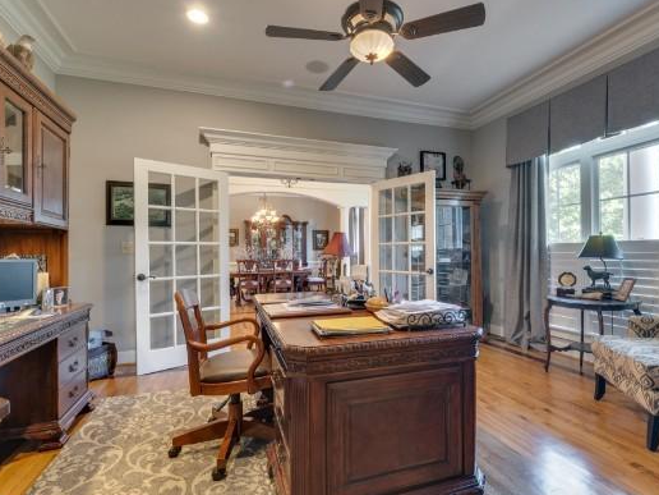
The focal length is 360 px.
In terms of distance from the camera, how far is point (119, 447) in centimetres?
205

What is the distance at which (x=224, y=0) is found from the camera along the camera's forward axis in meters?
2.52

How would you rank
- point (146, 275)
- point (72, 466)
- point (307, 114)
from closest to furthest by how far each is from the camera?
point (72, 466) → point (146, 275) → point (307, 114)

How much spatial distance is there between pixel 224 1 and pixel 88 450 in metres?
2.95

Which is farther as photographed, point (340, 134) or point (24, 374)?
point (340, 134)

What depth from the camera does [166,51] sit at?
10.4 feet

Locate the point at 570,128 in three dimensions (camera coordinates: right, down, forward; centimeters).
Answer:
(225, -111, 325)

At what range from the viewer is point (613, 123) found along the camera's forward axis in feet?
9.49

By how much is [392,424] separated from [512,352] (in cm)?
286

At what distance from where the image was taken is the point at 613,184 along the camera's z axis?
317 centimetres

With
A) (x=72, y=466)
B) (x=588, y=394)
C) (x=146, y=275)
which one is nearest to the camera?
(x=72, y=466)

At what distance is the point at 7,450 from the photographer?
2.07m

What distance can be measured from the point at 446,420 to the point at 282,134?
10.8 feet

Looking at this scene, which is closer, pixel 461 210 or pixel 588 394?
pixel 588 394

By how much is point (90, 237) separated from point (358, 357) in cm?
311

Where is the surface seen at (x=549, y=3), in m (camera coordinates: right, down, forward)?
(1.56, -1.72, 2.47)

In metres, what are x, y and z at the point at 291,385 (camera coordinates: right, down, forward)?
(-0.13, 0.49, 1.27)

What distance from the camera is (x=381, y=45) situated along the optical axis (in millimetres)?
1981

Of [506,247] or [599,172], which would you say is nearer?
[599,172]

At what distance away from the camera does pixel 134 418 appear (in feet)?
7.82

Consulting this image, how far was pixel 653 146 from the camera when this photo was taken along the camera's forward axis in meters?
2.86

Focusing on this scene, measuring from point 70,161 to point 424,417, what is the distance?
3.63 metres

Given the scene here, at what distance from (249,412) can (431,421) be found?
4.19ft
